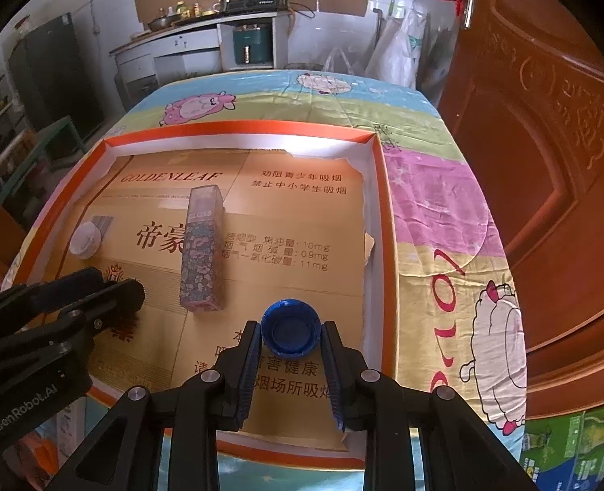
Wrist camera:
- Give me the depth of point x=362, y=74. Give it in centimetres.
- ~110 centimetres
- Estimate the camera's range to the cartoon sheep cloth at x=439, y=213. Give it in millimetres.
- ~189 millimetres
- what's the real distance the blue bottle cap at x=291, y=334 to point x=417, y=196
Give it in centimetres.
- ~16 centimetres
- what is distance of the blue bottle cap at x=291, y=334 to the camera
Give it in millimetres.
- ~123 millimetres
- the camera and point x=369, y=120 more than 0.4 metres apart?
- nope
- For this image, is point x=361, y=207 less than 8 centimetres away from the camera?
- nope
